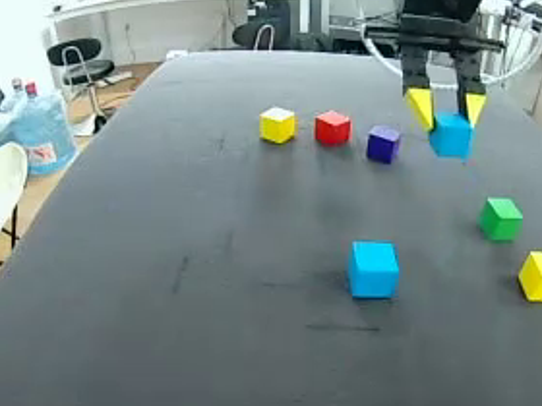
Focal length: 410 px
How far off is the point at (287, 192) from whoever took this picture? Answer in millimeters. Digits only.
406
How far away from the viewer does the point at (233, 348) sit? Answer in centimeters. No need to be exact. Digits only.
26
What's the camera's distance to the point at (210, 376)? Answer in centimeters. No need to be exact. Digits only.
24
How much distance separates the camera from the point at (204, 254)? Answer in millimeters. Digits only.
334
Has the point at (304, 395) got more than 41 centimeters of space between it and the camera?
Nope.
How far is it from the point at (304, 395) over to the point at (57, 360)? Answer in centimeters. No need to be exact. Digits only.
18
